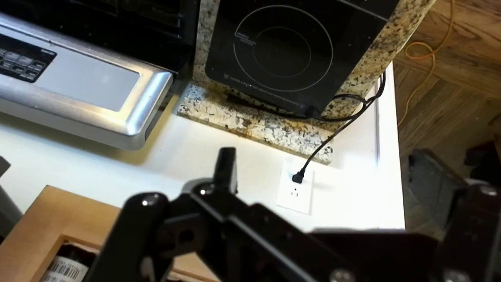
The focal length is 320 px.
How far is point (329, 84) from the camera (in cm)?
69.2
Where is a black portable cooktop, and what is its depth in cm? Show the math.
Pixel: (300, 22)
Edge pixels: (211, 45), (369, 45)
Size in the image = 369 - 211 = 158 px
Physical size: about 31.9 cm
Distance = focal length * physical size / size in the image = 320 * 31.9 / 158 = 64.6 cm
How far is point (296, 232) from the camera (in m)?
0.087
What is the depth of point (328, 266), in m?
0.072
